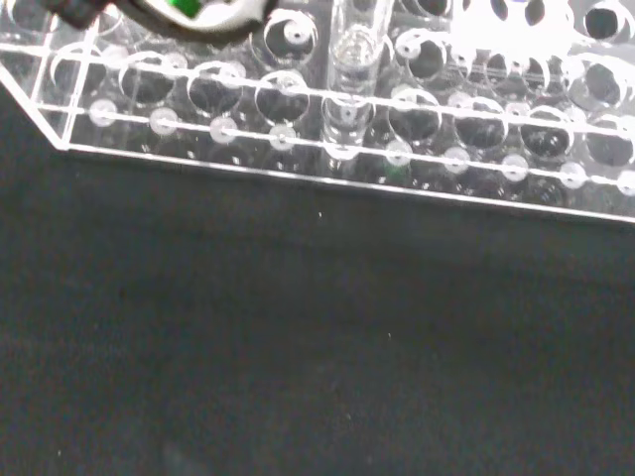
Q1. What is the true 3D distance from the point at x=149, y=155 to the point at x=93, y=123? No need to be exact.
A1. 1 inch

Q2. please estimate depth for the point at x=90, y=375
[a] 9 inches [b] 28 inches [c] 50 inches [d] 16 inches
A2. a

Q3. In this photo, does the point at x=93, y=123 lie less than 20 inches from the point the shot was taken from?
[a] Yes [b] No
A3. a

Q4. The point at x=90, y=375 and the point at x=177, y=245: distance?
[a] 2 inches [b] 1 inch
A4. a

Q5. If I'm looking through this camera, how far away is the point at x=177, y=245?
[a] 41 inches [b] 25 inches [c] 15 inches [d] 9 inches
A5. d

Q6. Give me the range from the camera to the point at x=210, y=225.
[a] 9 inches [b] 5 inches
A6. a

